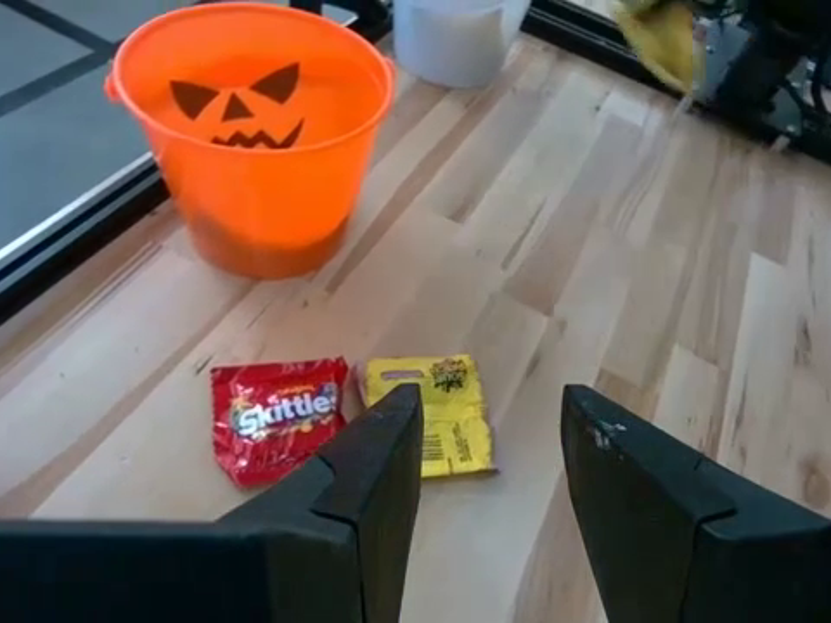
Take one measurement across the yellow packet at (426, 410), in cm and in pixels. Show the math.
Physical size ≈ 7.0 cm
Edges: (421, 359), (434, 476)
Size in the image = √((434 − 421)² + (476 − 359)²) = 118 px
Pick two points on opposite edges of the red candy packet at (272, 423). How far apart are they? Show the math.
Physical size ≈ 6.8 cm
Edges: (213, 428), (341, 418)
Size in the image = √((341 − 213)² + (428 − 418)²) = 128 px
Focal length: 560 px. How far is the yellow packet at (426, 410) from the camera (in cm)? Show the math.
Depth = focal length × physical size / size in the image = 560 × 7.0 / 118 = 33.2 cm
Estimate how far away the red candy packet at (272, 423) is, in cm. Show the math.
Depth = focal length × physical size / size in the image = 560 × 6.8 / 128 = 29.8 cm
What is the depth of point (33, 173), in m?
1.462
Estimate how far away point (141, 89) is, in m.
0.313
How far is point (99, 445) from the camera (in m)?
0.286
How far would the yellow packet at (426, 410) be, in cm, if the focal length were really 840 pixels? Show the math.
Depth = focal length × physical size / size in the image = 840 × 7.0 / 118 = 49.8 cm
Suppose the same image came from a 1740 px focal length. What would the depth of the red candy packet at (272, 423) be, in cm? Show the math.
Depth = focal length × physical size / size in the image = 1740 × 6.8 / 128 = 92.4 cm
